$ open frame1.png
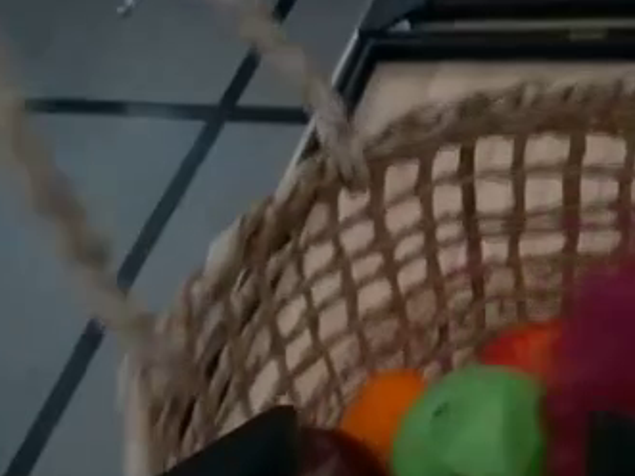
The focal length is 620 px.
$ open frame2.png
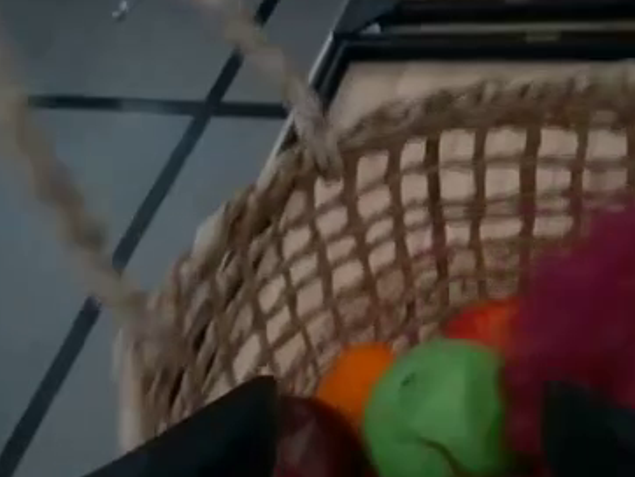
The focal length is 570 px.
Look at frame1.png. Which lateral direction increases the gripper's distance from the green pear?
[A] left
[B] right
A
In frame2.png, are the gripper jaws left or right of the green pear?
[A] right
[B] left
B
